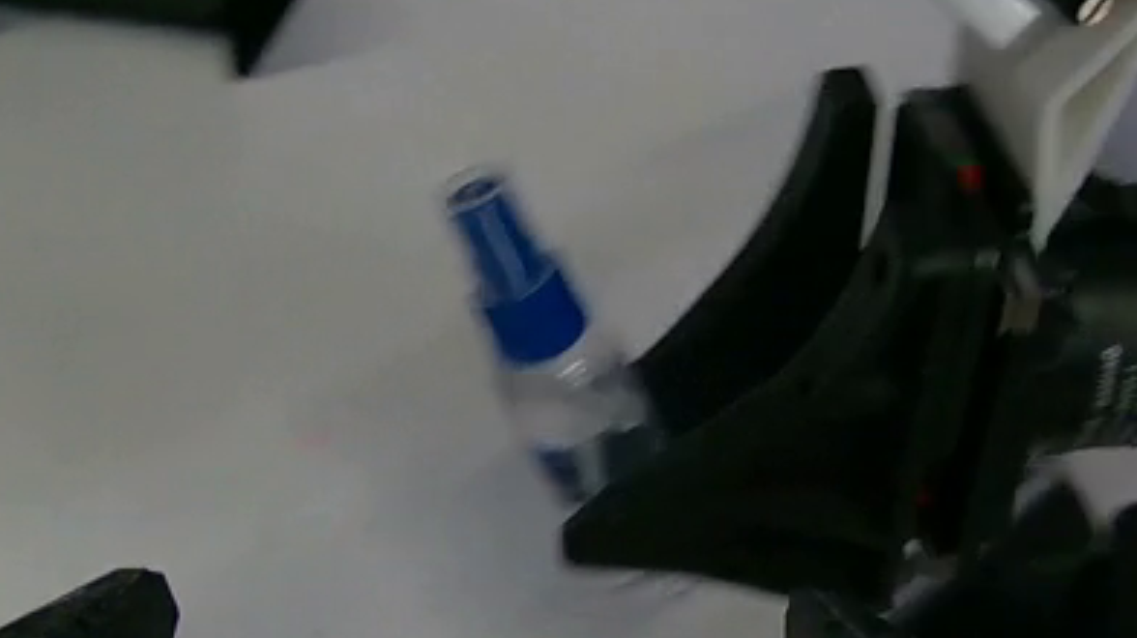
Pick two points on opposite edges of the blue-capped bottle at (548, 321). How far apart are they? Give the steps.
True span ≈ 2.2 cm
Opposite edges: (496, 354), (582, 301)
Apparent span = sqrt((582 - 496)^2 + (354 - 301)^2) = 101 px
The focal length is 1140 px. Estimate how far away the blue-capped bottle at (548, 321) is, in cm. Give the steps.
Depth = focal length * true span / apparent span = 1140 * 2.2 / 101 = 24.8 cm
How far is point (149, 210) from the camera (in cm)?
39.3
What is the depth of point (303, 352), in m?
0.41
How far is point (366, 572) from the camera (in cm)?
40.8
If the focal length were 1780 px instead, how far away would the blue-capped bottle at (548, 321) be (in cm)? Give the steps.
Depth = focal length * true span / apparent span = 1780 * 2.2 / 101 = 38.8 cm
